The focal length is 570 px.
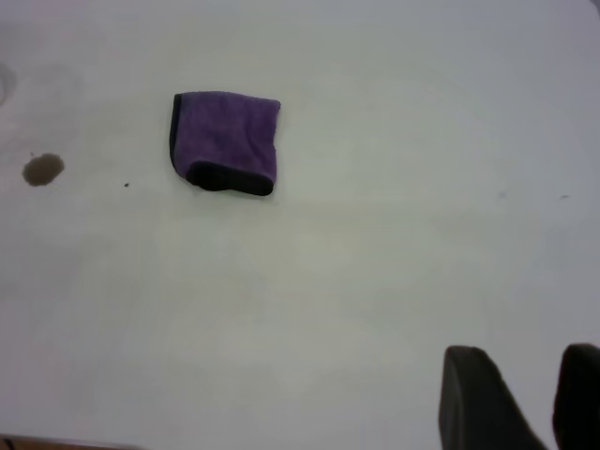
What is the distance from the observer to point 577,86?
63.0cm

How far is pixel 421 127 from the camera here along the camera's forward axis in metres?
0.60

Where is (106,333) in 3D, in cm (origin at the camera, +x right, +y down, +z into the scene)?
(-16.1, 8.8, 48.9)

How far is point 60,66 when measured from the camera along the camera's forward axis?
0.65 meters

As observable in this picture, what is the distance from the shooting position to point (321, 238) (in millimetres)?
535

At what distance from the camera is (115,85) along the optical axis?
2.075ft

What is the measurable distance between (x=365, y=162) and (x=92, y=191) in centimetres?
27.2

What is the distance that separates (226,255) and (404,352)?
0.18 metres

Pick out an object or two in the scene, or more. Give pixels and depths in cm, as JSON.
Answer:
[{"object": "folded purple microfibre rag", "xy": [227, 141], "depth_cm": 58.7}]

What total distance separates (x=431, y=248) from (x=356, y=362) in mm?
131

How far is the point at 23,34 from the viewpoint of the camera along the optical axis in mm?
674

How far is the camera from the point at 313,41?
0.67 meters

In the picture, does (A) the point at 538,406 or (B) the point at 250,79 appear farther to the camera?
(B) the point at 250,79

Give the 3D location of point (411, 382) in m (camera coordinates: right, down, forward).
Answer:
(0.095, 0.124, 0.468)

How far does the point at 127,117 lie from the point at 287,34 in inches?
8.36

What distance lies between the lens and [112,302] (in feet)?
1.65

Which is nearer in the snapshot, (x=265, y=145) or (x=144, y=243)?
(x=144, y=243)

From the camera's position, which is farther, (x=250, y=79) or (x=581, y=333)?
(x=250, y=79)
